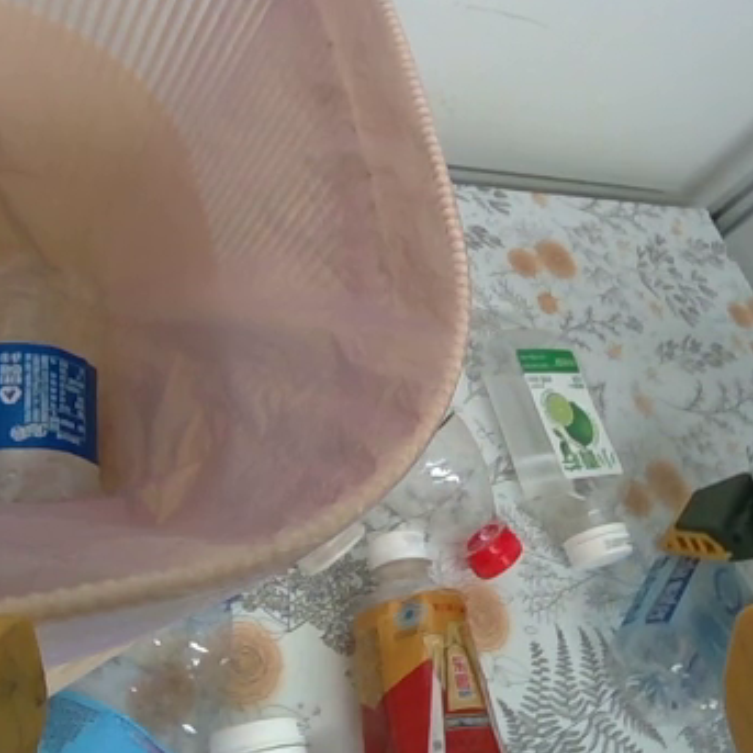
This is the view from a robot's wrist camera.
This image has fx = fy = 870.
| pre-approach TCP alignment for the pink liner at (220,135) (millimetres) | 49 left, 13 up |
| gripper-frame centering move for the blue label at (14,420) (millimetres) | 125 left, 83 down |
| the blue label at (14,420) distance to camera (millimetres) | 297 |
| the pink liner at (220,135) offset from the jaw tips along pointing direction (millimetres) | 195 |
